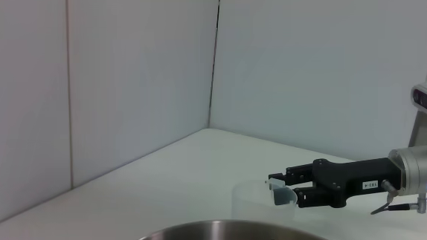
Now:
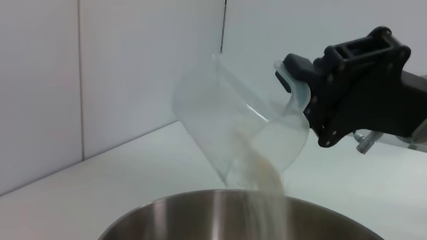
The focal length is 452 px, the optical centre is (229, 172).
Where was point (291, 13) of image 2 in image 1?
[285, 39]
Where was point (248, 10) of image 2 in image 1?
[242, 36]
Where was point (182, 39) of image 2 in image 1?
[176, 64]
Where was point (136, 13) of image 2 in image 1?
[131, 39]
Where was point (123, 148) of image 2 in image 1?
[116, 174]
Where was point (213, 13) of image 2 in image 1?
[207, 38]
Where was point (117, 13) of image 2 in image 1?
[111, 39]
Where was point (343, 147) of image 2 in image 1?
hidden
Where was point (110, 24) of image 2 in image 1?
[104, 49]
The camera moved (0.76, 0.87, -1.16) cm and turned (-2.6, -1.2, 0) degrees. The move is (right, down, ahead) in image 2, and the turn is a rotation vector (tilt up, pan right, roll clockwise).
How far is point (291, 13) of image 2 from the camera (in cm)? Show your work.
In image 1: (285, 39)
Lens distortion: small
Without the rotation = (285, 39) rotated by (2.6, 1.2, 0) degrees = (296, 16)
Disparity in x = 296 − 291 = 5 px, too small to triangulate
Depth by eye ≈ 86.7 cm
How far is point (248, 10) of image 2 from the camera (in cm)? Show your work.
In image 1: (242, 36)
Lens distortion: small
Without the rotation = (242, 36) rotated by (2.6, 1.2, 0) degrees = (252, 13)
Disparity in x = 252 − 248 = 4 px, too small to triangulate
Depth by eye ≈ 89.9 cm
